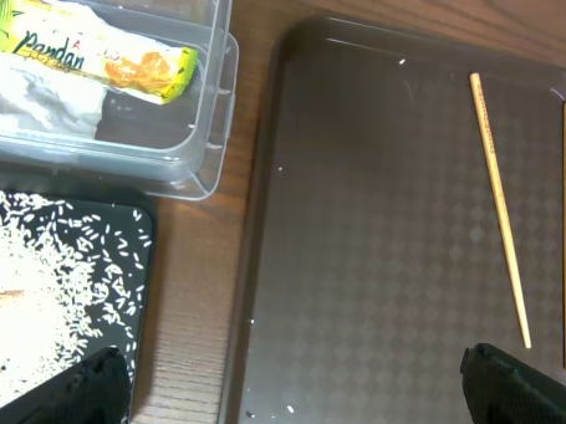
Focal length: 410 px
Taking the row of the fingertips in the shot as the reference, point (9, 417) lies below it.
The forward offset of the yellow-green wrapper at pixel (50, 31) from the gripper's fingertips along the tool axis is 24.7 centimeters.
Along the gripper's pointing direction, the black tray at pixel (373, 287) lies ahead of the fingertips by 19.9 centimeters.
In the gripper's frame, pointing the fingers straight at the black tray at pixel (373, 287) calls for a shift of 6.5 centimeters right and 11.6 centimeters down.
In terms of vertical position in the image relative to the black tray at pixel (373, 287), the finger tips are further down.
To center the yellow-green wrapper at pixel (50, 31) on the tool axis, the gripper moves 17.4 centimeters left and 7.0 centimeters up.
